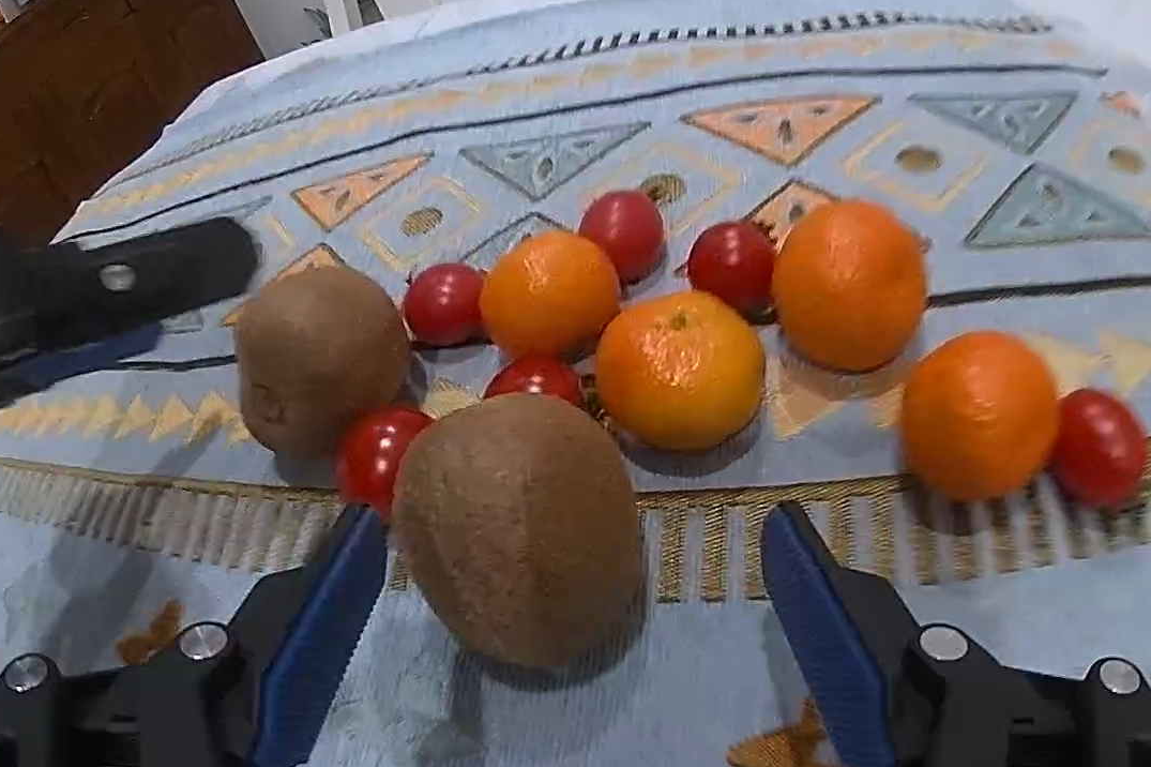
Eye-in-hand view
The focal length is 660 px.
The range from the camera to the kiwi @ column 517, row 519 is 12.5cm.
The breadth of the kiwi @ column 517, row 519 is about 5.0cm.
